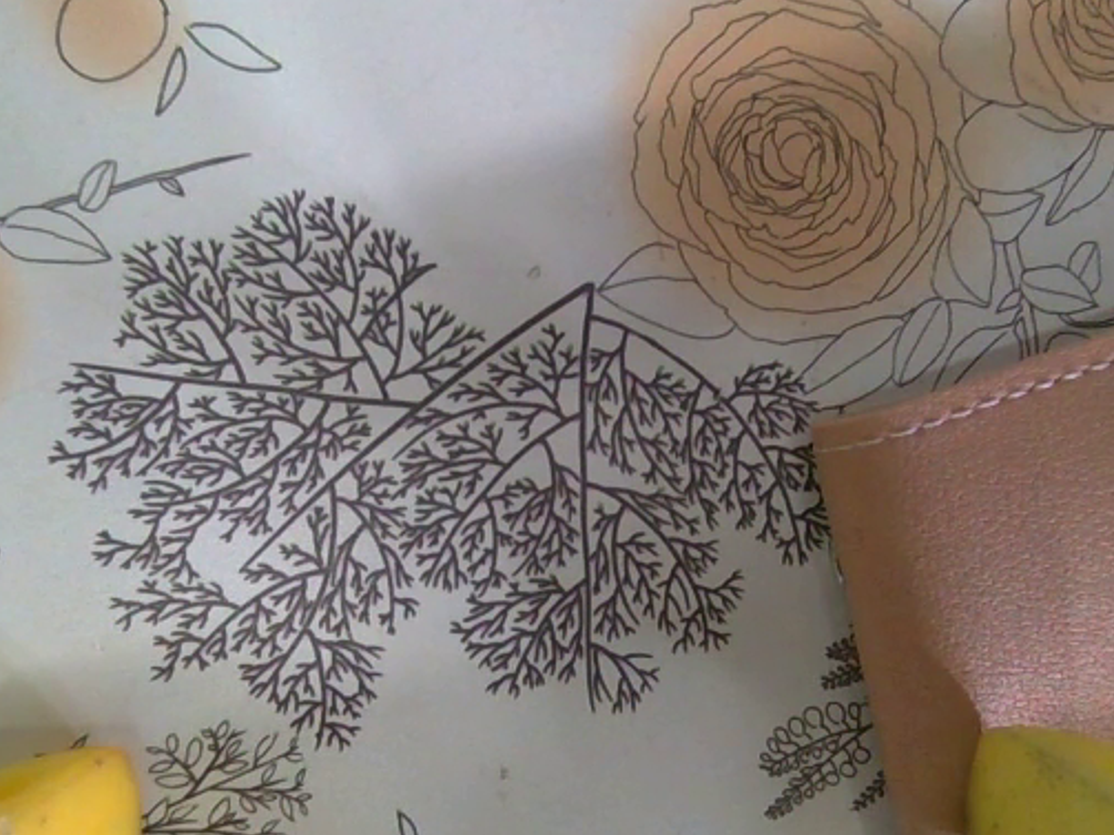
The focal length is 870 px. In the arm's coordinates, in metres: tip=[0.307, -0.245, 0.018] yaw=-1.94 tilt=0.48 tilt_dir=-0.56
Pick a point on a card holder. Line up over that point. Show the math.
Card holder: pixel (1039, 574)
Going straight down, the gripper lands at: (549, 766)
Gap right in the image: about 0.054 m
Gap up in the image: about 0.022 m
Image right, in the arm's axes = (cos(yaw), sin(yaw)) = (cos(-1.94), sin(-1.94)) = (-0.361, -0.933)
Image up, in the arm's axes = (-sin(yaw), cos(yaw)) = (0.933, -0.361)
Move = gap right * image right + gap up * image up = 0.054 * (-0.361, -0.933) + 0.022 * (0.933, -0.361) = (0.001, -0.058) m
Goal = tip + move = (0.307, -0.245) + (0.001, -0.058) = (0.308, -0.303) m
Distance to move = sqrt(0.001^2 + (-0.058)^2) = 0.058 m
Lined up before moving (within 0.02 m)? 0.058 >= 0.02, so no
